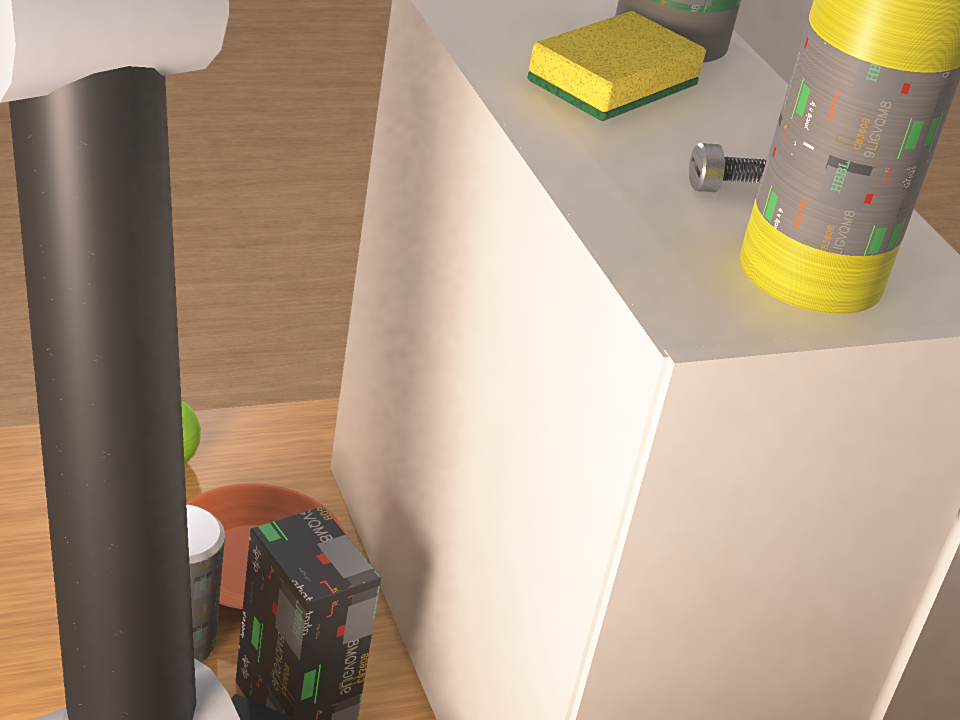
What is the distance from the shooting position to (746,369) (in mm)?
908

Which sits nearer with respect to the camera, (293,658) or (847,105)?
(847,105)

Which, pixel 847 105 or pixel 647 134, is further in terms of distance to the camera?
pixel 647 134

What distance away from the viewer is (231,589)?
137.2 centimetres

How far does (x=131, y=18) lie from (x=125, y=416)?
0.224m

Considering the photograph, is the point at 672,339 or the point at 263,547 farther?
the point at 263,547

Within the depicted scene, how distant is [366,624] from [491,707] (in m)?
0.109

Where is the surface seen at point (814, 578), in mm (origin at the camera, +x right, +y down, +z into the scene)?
(212, 139, 1047)

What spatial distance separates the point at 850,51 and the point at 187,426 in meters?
0.776

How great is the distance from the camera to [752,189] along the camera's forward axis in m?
1.060

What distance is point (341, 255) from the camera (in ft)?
10.659

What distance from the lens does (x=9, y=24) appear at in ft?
2.531

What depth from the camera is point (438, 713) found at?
1.292 m

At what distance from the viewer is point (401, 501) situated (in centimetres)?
133.5

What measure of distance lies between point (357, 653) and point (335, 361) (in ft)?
5.797

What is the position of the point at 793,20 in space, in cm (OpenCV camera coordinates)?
(25.7, -27.8, 135.2)

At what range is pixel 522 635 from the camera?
1.113 m
